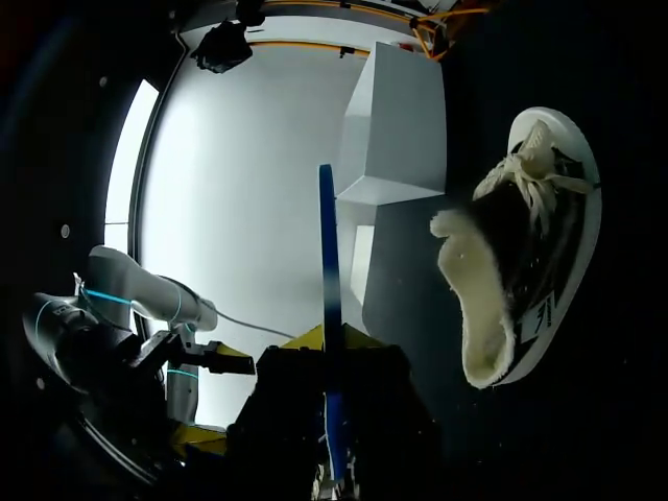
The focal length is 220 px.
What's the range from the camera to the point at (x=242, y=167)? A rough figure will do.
1.5m.

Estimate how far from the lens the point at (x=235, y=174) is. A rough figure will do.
1.5m.

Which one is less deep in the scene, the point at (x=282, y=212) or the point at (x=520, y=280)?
The point at (x=520, y=280).

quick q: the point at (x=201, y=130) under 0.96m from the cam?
No.

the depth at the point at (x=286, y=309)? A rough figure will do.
1.7m.

